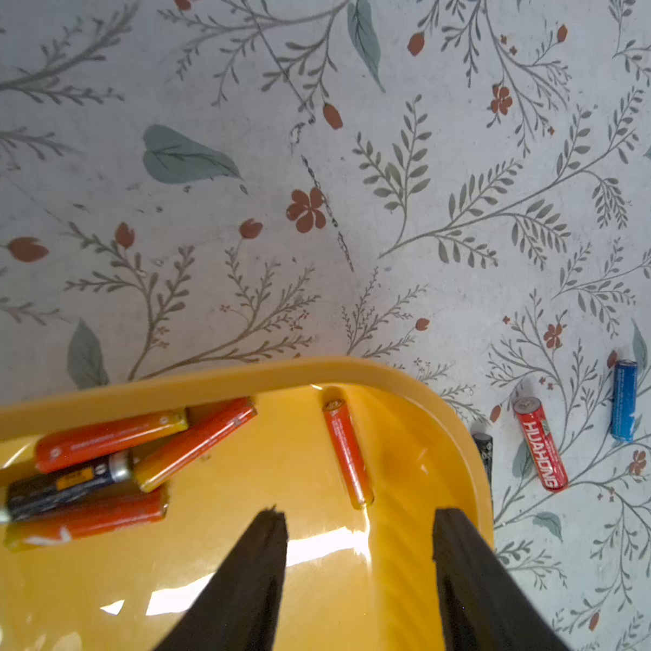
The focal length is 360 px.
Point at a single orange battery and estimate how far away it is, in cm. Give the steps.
Position in the image: (348, 451)
Opposite edges: (332, 400), (365, 508)
Apparent span = √((365 - 332)² + (508 - 400)²) = 113 px
Actual span ≈ 4.7 cm
Distance from the camera = focal length × actual span / apparent span = 360 × 4.7 / 113 = 15.0 cm
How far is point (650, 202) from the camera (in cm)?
20.6
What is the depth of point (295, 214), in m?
0.14
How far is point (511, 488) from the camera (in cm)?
19.0
